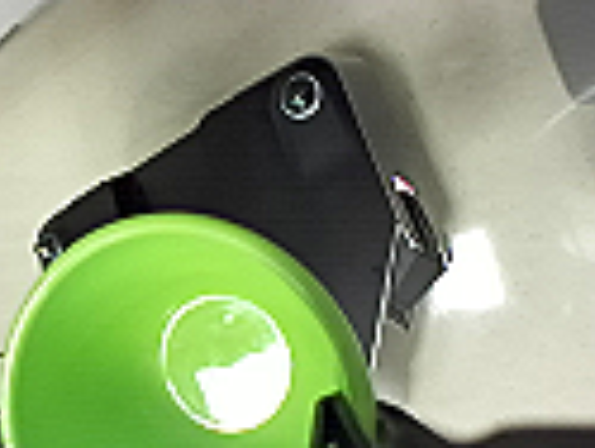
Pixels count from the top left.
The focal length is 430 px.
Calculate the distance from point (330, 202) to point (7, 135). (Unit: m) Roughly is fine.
1.11

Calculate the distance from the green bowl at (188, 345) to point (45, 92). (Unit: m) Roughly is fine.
1.18

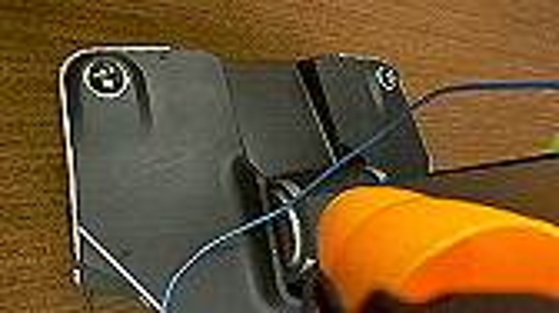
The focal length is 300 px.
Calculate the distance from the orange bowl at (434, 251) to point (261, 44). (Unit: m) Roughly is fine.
0.68

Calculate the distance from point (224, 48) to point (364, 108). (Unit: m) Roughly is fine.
0.33

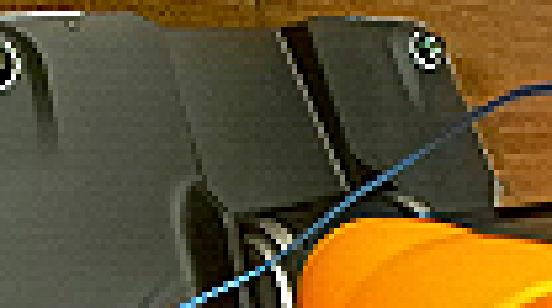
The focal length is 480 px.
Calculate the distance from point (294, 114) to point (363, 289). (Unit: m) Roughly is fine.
0.43

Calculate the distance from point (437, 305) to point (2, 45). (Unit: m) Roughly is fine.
0.41

